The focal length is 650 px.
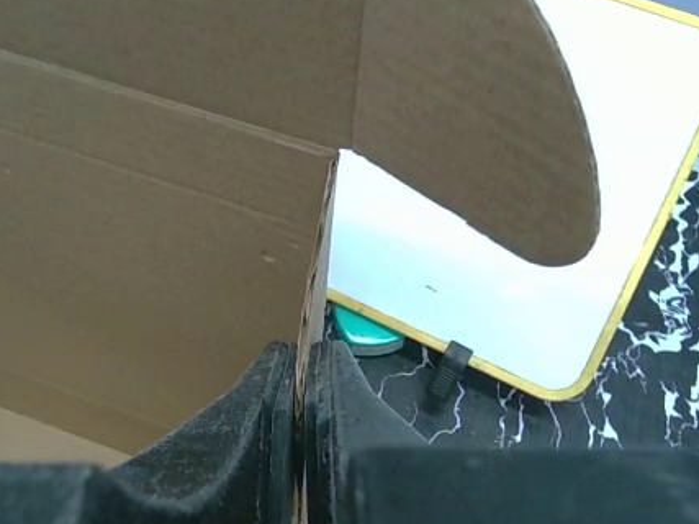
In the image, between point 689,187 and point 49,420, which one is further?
point 689,187

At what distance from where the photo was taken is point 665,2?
16.72 inches

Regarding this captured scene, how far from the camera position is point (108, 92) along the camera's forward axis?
0.528 feet

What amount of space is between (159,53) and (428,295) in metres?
0.233

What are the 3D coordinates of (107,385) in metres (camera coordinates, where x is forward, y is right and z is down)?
(0.285, -0.109, 0.056)

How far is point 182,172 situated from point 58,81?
0.038 m

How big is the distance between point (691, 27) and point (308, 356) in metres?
0.306

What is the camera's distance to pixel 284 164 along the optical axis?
0.520 feet

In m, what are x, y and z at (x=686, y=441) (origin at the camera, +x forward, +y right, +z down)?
(0.353, 0.186, 0.099)

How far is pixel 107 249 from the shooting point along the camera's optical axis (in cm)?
21.1

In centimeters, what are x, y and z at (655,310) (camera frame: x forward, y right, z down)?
(39.9, 18.9, 3.0)

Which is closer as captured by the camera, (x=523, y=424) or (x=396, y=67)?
(x=396, y=67)

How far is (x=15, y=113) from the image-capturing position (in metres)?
0.177

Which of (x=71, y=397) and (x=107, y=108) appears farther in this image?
(x=71, y=397)

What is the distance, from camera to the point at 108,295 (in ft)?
0.754

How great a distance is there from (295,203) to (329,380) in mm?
66

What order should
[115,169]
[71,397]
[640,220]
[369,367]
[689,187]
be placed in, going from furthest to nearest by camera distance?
1. [689,187]
2. [369,367]
3. [640,220]
4. [71,397]
5. [115,169]

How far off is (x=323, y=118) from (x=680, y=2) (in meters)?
0.379

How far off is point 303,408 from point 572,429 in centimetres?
29.4

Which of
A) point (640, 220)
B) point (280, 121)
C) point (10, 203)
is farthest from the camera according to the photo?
point (640, 220)

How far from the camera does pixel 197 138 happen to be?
16.2 centimetres

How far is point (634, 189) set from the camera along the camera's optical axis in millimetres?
334

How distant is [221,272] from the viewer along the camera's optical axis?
19.8cm
